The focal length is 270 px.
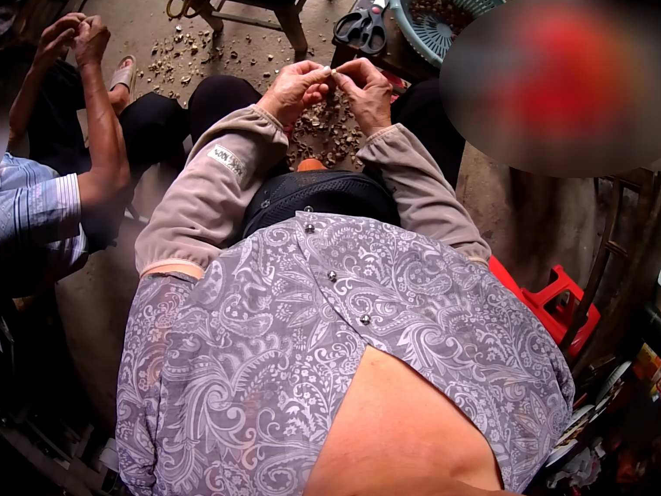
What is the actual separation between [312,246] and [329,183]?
12.2 centimetres

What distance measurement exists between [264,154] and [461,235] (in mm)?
290

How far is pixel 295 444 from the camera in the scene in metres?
0.129

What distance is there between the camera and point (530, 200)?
85.9 cm

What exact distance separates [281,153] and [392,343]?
29.9 centimetres

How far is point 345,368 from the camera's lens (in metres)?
0.174

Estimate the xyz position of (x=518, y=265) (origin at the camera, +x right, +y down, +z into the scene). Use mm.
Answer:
(861, 83, 1002)

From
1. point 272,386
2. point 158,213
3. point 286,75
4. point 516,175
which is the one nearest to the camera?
point 272,386

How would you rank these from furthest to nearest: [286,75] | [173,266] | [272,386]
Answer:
1. [286,75]
2. [173,266]
3. [272,386]

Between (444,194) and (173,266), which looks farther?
(444,194)

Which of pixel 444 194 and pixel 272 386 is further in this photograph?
pixel 444 194

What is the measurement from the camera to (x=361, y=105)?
1.130 ft

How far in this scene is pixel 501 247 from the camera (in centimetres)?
96.8

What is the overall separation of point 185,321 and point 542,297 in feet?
4.512

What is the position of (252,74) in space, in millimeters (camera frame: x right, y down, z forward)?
(-237, -540, 682)

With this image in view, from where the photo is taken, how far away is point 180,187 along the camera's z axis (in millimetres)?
278

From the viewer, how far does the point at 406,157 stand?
0.340 meters

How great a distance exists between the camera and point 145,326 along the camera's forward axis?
0.172 m

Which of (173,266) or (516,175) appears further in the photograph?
(516,175)

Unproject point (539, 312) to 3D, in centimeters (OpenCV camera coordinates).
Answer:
(90.8, 28.0, 87.2)

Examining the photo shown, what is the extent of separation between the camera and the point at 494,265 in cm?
69.6

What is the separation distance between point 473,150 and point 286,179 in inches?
30.43

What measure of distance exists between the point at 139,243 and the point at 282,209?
181 mm
